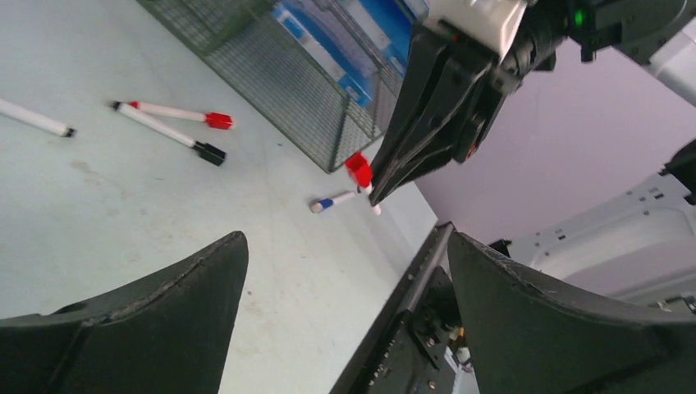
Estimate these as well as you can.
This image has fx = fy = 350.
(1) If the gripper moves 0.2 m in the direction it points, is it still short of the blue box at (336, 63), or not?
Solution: Yep
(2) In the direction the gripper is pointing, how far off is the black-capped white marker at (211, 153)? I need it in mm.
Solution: 174
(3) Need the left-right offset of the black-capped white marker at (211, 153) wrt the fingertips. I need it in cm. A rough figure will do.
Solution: left 13
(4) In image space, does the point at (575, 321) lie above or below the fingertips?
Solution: Below
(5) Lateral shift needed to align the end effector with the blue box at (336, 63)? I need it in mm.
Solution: left 14
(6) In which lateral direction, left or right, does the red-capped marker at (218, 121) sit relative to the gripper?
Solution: left
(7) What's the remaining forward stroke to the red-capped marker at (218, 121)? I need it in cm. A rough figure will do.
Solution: 23
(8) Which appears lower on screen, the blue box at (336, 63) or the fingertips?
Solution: The fingertips
